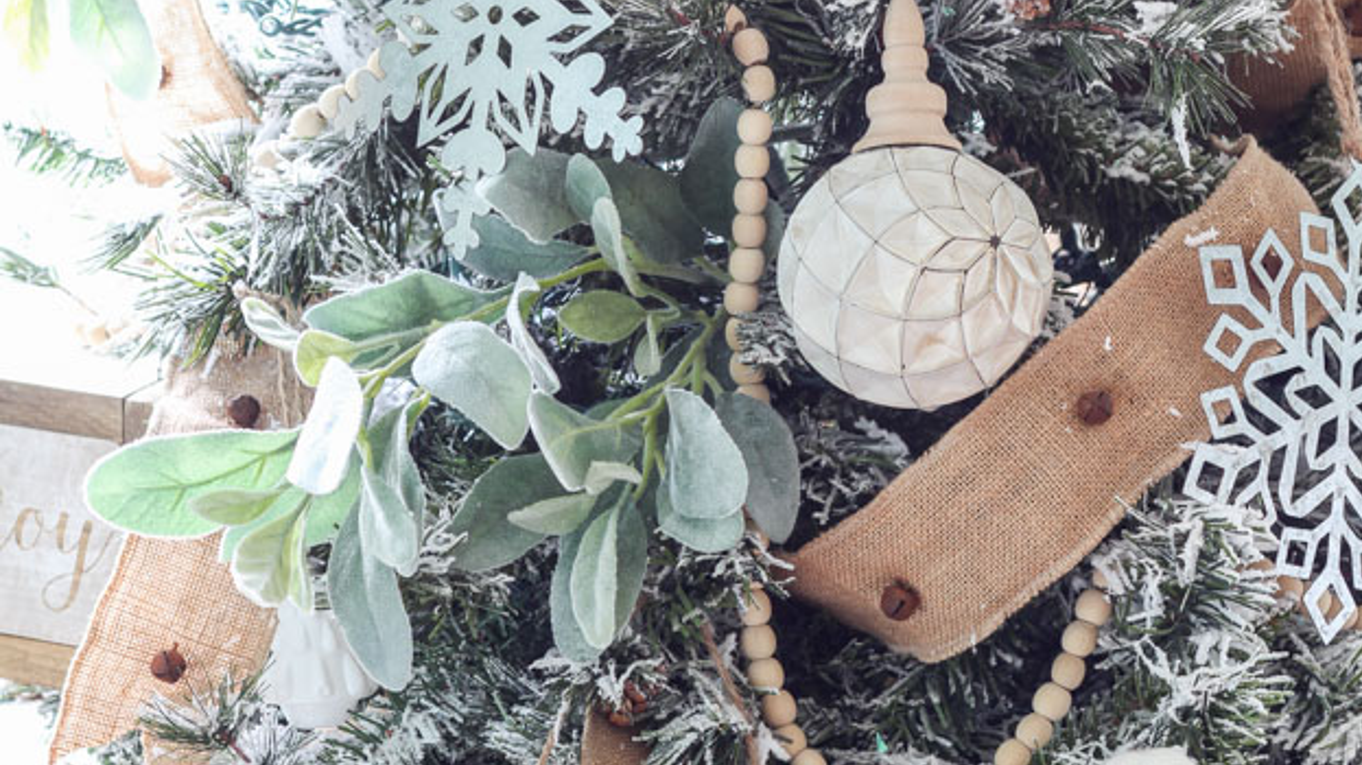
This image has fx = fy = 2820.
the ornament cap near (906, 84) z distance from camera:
100 cm.
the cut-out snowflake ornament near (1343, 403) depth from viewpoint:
101 cm.
